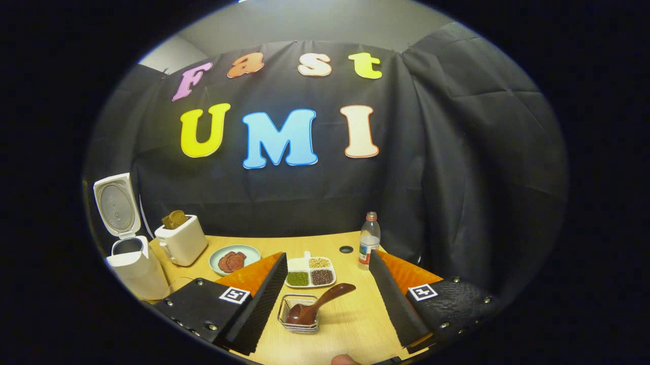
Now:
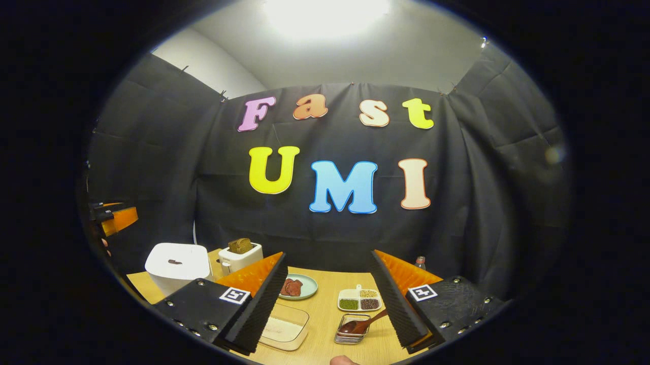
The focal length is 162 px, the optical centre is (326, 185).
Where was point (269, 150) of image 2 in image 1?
[200, 111]
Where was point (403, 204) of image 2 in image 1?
[347, 152]
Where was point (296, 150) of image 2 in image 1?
[227, 106]
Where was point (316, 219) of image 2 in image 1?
[252, 177]
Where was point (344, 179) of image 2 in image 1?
[279, 129]
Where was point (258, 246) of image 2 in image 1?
[193, 218]
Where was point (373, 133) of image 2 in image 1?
[312, 82]
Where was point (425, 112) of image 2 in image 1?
[374, 65]
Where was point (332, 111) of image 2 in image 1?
[269, 65]
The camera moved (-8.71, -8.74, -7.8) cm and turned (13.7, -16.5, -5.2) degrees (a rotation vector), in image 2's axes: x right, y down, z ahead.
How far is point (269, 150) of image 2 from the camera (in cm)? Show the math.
Same point in image 1: (200, 111)
Lens distortion: too large to triangulate
Estimated depth ≈ 93.6 cm
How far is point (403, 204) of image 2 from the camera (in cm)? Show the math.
Same point in image 1: (347, 152)
Lens distortion: small
With the camera's turn undone = (347, 152) rotated by (-13.7, 16.5, 5.2) degrees = (398, 195)
Disparity in y = 195 - 204 = -9 px, too small to triangulate
Estimated depth ≈ 78.2 cm
